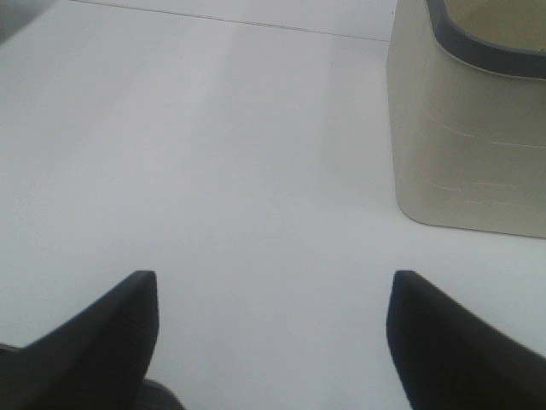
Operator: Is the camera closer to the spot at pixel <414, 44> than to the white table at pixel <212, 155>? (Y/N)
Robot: Y
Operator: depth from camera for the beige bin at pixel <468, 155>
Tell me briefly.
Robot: Roughly 13.8 in from the viewpoint.
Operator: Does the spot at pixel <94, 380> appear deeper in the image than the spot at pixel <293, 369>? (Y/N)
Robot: N
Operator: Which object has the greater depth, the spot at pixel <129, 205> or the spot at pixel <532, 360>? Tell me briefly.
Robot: The spot at pixel <129, 205>.
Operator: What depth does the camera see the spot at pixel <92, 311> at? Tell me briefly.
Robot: 3.6 in.
